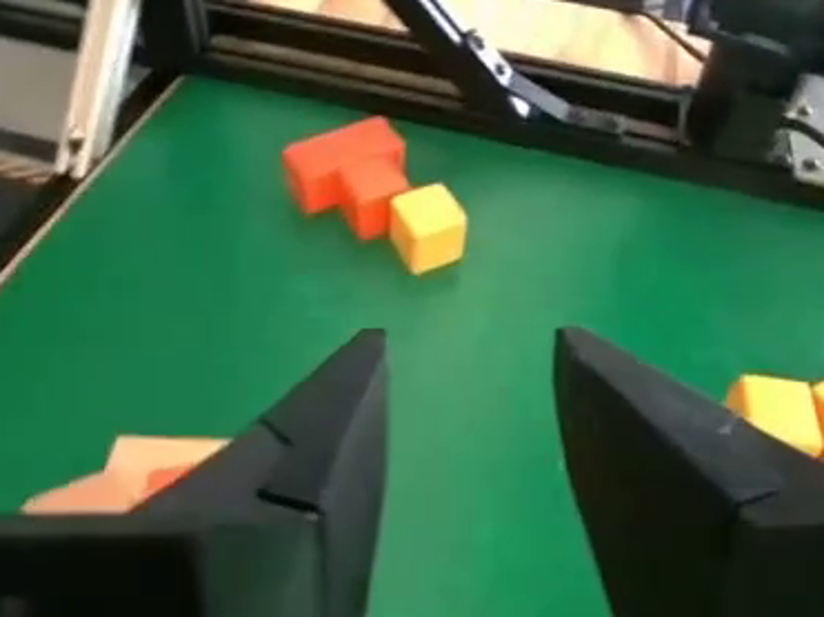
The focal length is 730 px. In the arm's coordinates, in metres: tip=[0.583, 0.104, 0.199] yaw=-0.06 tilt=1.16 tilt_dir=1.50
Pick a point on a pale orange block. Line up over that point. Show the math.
Pale orange block: at (96, 493)
Going straight down, the gripper lands: below the picture
Offset right in the picture ≈ -0.112 m
Offset up in the picture ≈ 0.044 m
Picture right, in the arm's axes = (cos(yaw), sin(yaw)) = (cos(-0.06), sin(-0.06)) = (0.998, -0.060)
Picture up, in the arm's axes = (-sin(yaw), cos(yaw)) = (0.060, 0.998)
Move = offset right × picture right + offset up × picture up = -0.112 × (0.998, -0.060) + 0.044 × (0.060, 0.998) = (-0.109, 0.051) m
Target = tip + move = (0.583, 0.104) + (-0.109, 0.051) = (0.474, 0.155) m
Length of the move = √((-0.109)² + 0.051²) = 0.120 m
Lined up before moving (within 0.02 m)? 0.120 ≥ 0.02, so no
